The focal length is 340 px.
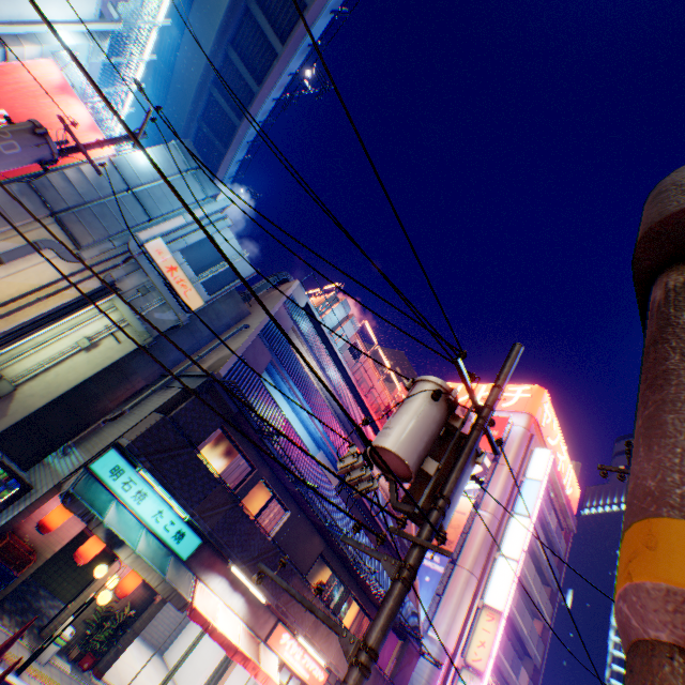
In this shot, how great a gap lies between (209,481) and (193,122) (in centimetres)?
3041

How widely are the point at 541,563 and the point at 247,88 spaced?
46.6m

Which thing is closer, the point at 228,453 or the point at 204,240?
the point at 228,453

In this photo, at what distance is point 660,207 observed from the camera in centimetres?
333

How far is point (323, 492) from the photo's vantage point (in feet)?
47.5

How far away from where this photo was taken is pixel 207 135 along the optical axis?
96.9 ft

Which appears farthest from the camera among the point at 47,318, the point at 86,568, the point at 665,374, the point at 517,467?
the point at 517,467

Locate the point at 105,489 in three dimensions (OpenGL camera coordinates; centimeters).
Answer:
(-674, -419, -974)

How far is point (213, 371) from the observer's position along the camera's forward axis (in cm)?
1109

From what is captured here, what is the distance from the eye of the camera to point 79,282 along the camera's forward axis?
1106 cm

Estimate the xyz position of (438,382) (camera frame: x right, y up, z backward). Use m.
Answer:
(1.59, -0.67, -5.70)

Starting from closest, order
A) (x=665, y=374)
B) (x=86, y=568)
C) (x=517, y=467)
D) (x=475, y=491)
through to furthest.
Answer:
(x=665, y=374) < (x=86, y=568) < (x=475, y=491) < (x=517, y=467)

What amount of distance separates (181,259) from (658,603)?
1490 centimetres

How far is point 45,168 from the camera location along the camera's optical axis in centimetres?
813

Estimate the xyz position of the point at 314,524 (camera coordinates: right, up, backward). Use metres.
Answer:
(-1.23, -7.92, -14.87)

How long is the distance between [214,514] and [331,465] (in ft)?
26.6

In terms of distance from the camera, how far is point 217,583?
38.6 ft

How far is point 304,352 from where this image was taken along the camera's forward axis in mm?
19484

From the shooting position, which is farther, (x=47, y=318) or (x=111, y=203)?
(x=111, y=203)

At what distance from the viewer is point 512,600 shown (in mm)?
25875

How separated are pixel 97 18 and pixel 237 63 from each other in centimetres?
1518

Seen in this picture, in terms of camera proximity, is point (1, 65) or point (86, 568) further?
point (86, 568)

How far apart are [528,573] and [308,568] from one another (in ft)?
77.1
